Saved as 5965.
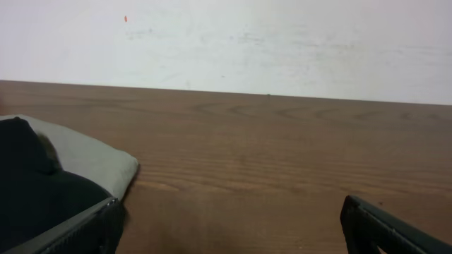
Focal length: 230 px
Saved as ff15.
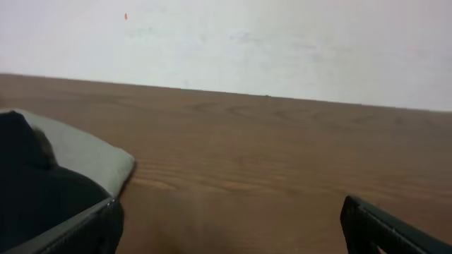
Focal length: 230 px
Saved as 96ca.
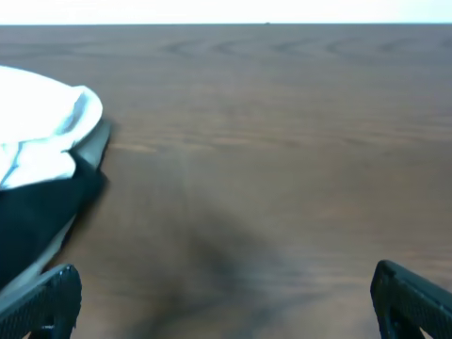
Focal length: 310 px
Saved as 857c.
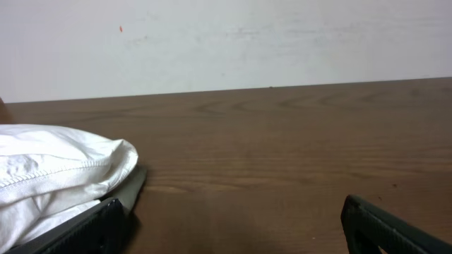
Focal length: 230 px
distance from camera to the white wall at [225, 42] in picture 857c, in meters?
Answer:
~0.550 meters
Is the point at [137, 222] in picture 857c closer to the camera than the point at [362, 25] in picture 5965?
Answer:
Yep
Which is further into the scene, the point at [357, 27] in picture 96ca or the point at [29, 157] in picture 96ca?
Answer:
The point at [357, 27] in picture 96ca
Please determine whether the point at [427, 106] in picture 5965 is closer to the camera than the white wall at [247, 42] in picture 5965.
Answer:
Nope
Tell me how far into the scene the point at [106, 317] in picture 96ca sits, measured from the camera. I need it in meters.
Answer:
~0.252 meters
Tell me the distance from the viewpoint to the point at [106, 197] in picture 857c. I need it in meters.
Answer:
~0.251 meters
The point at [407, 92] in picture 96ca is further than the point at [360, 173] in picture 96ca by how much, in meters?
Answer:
~0.111 meters
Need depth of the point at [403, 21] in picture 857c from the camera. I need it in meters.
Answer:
~0.548 meters
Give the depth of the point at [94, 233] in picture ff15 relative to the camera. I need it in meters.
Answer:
~0.077 meters
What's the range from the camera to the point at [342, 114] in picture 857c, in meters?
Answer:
~0.483 meters
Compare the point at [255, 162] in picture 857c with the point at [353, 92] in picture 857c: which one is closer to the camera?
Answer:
The point at [255, 162] in picture 857c
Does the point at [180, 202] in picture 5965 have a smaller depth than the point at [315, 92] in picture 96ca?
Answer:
Yep
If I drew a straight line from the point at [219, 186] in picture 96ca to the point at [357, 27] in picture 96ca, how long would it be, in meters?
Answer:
~0.487 meters
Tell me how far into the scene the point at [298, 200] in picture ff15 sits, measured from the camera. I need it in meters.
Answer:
~0.324 meters
